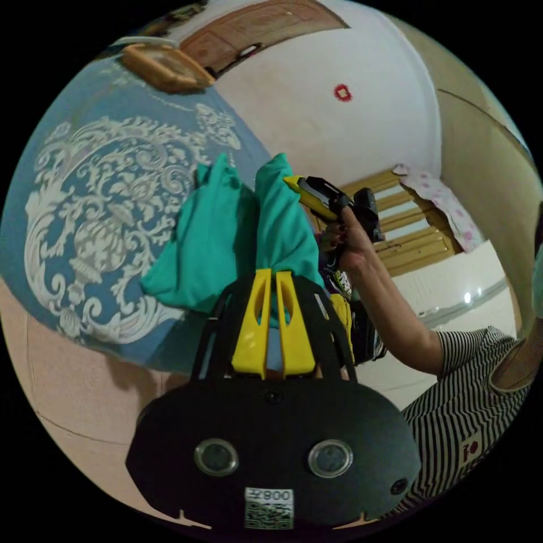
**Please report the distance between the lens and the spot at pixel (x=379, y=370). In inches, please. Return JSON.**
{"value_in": 54.3}

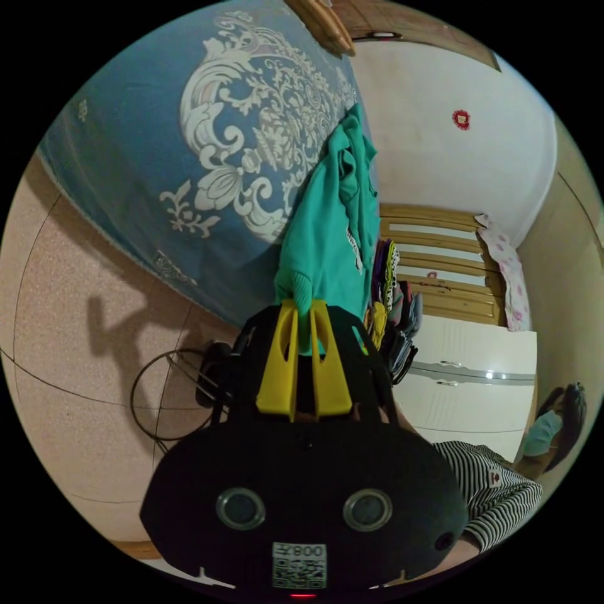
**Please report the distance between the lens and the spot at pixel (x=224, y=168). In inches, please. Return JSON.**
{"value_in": 4.4}

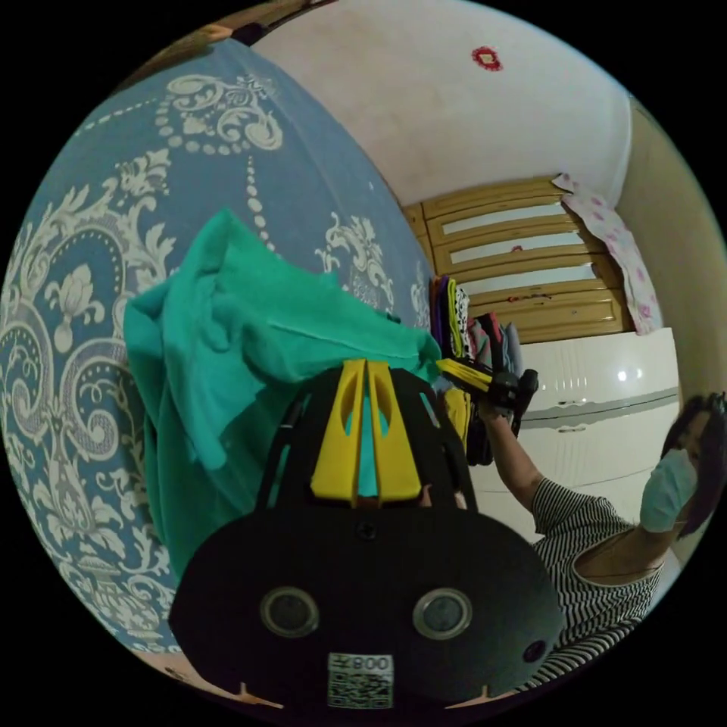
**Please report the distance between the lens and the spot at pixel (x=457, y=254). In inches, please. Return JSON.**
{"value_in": 82.2}

